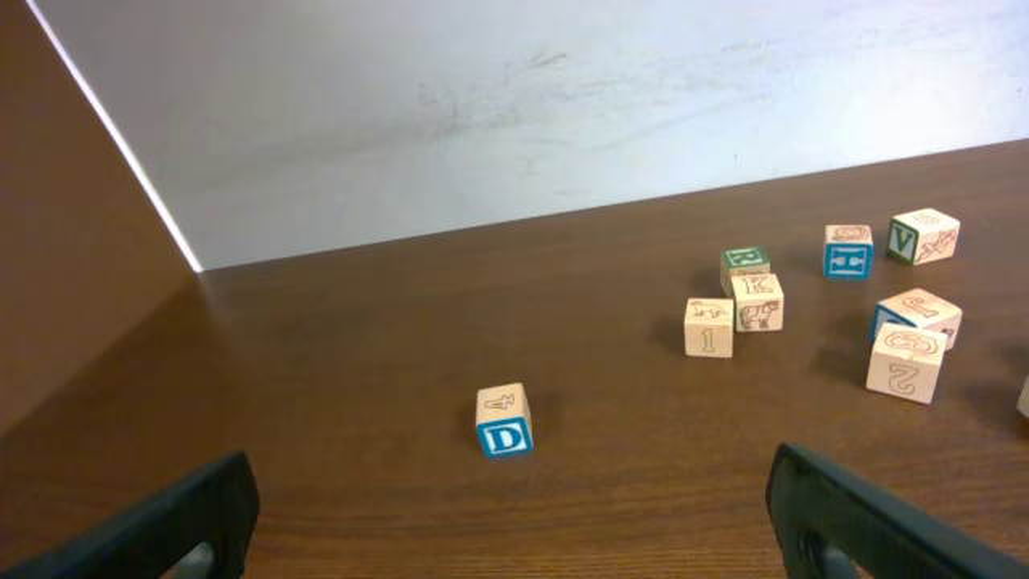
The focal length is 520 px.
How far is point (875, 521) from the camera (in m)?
0.068
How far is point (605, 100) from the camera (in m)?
0.554
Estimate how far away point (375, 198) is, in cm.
63.7
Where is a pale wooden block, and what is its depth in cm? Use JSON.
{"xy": [909, 348], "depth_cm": 28.3}
